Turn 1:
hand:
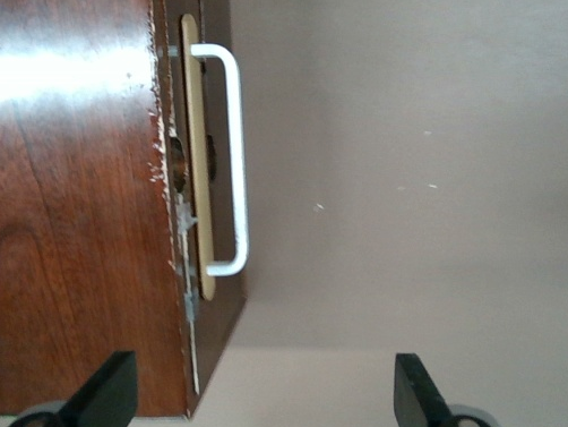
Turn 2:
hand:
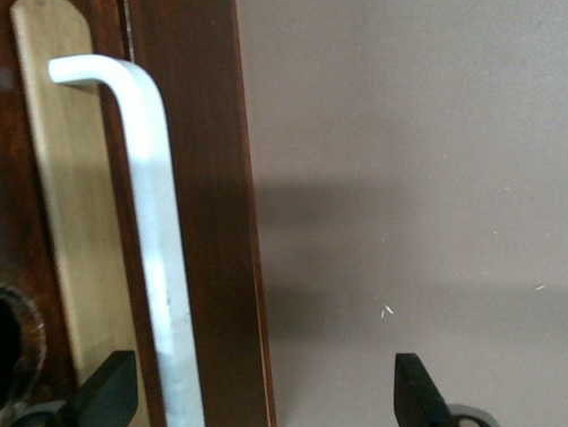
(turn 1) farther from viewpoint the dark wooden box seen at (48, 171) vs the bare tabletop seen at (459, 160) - the bare tabletop
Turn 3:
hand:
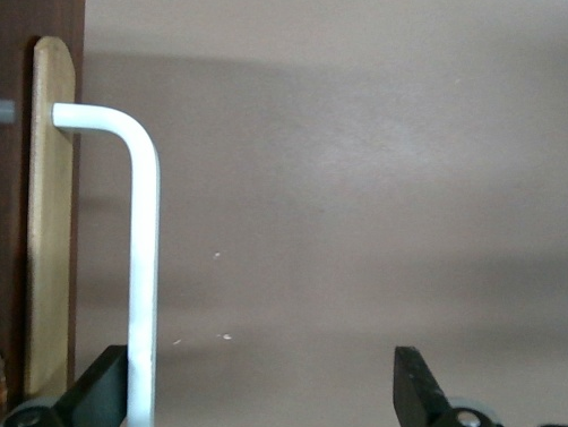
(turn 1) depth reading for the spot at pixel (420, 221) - 462 millimetres
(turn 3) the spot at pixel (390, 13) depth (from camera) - 306 millimetres
